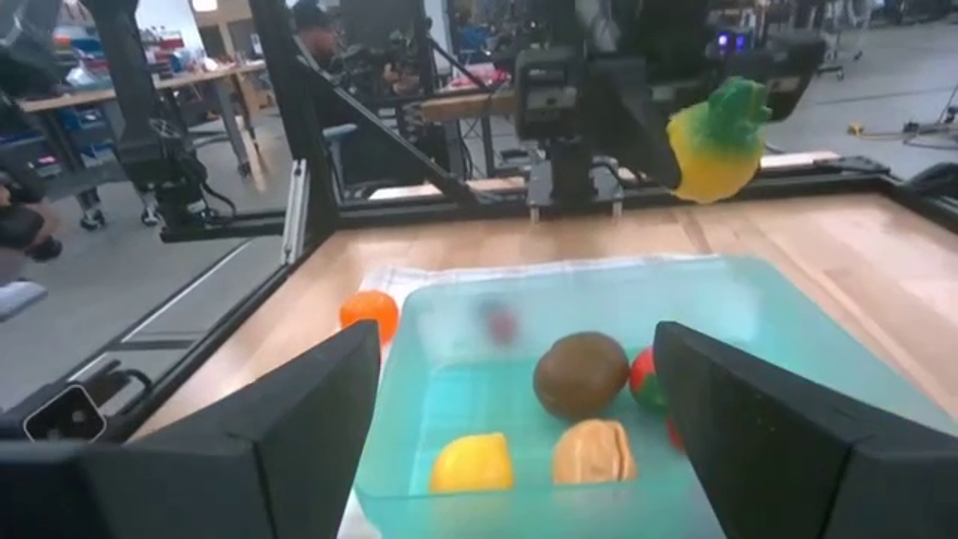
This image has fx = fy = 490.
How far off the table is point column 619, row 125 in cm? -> About 17.9 centimetres.
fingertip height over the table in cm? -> About 17.7 centimetres.
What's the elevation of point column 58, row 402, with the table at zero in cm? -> About 5.5 centimetres.
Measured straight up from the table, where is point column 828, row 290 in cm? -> About 0.0 centimetres.
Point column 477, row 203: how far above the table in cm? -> About 2.1 centimetres.
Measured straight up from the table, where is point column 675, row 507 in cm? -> About 5.2 centimetres.
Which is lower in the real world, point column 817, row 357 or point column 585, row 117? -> Point column 817, row 357.
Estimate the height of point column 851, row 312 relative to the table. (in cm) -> About 0.0 centimetres.
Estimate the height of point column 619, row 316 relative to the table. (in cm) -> About 2.9 centimetres.
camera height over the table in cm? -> About 24.3 centimetres.
